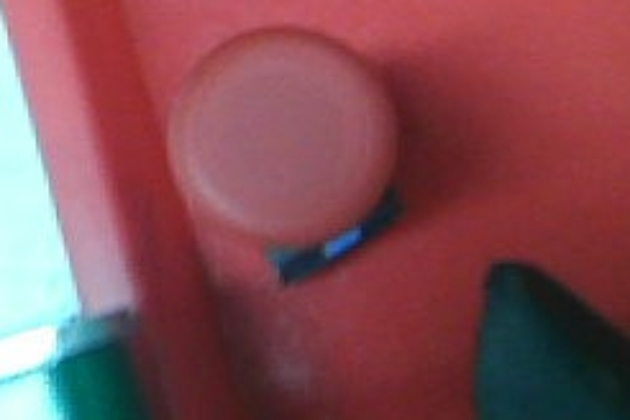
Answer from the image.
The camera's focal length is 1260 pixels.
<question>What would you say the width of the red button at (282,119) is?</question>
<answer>~1.5in</answer>
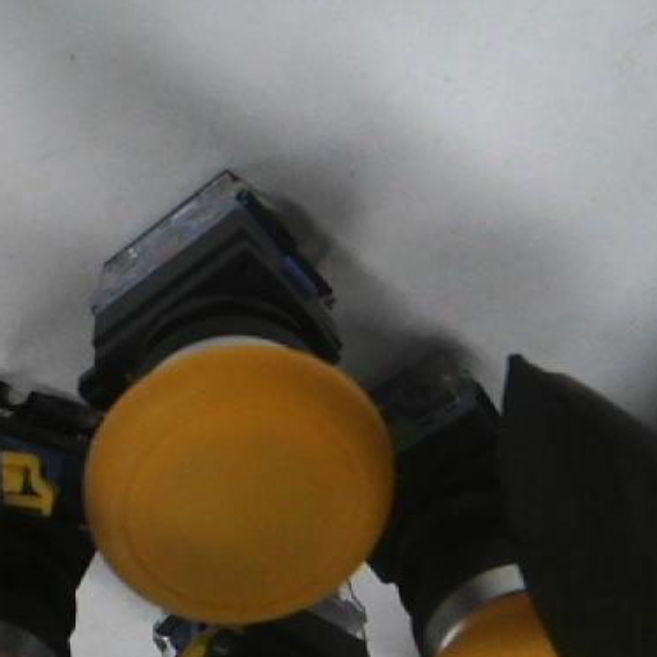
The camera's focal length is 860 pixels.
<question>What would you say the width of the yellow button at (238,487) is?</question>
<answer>~1.5in</answer>
